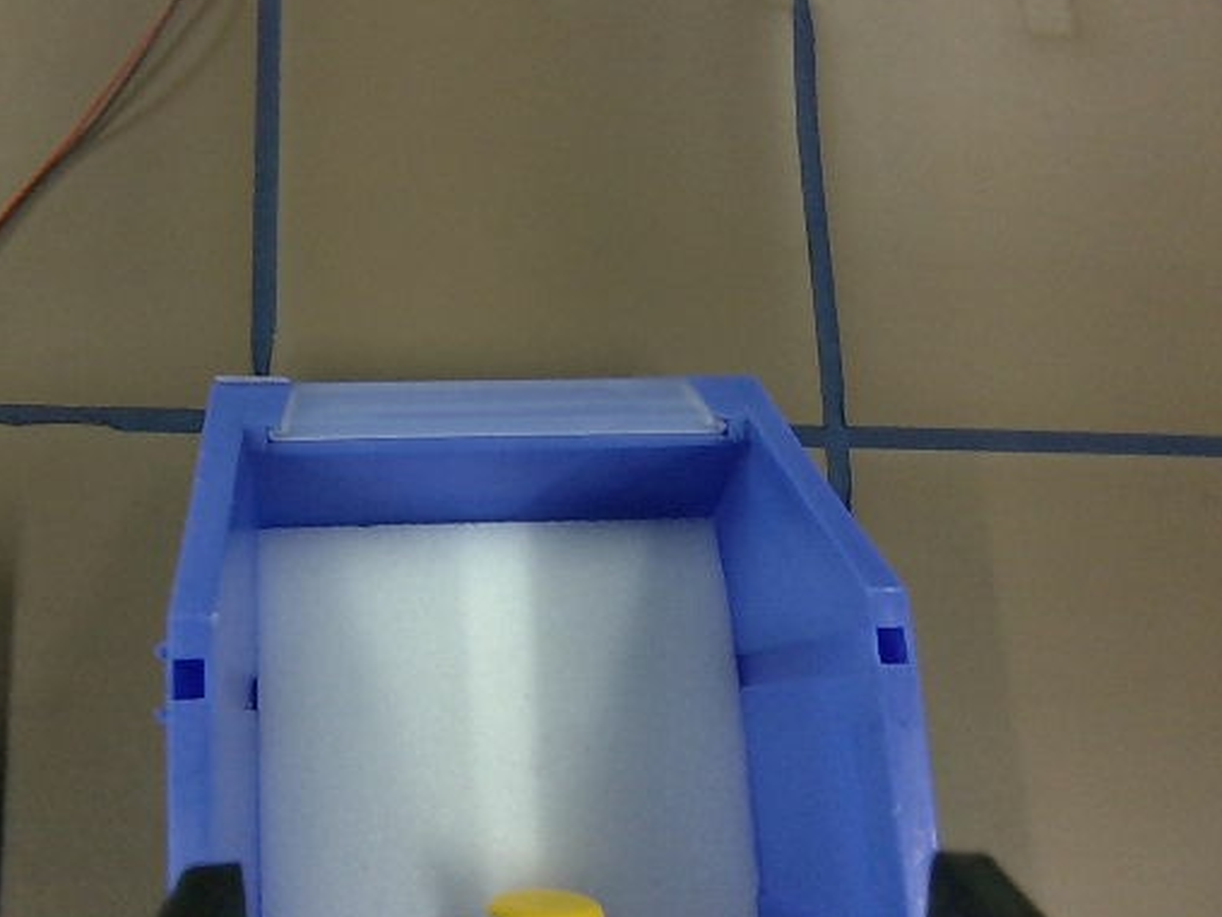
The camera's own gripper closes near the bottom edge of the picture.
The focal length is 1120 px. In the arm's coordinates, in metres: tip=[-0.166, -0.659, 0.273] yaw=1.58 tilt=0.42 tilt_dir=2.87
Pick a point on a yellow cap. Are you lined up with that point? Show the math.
Yellow cap: pixel (537, 915)
Going straight down, the gripper lands at: (455, 848)
Offset right in the image ≈ 0.024 m
Offset up in the image ≈ -0.020 m
Image right, in the arm's axes = (cos(yaw), sin(yaw)) = (cos(1.58), sin(1.58)) = (-0.009, 1.000)
Image up, in the arm's axes = (-sin(yaw), cos(yaw)) = (-1.000, -0.009)
Move = offset right × image right + offset up × image up = 0.024 × (-0.009, 1.000) + (-0.020) × (-1.000, -0.009) = (0.020, 0.024) m
Target = tip + move = (-0.166, -0.659) + (0.020, 0.024) = (-0.146, -0.635) m
Distance to move = √(0.020² + 0.024²) = 0.031 m
Lined up (within 0.02 m)? 0.031 ≥ 0.02, so no
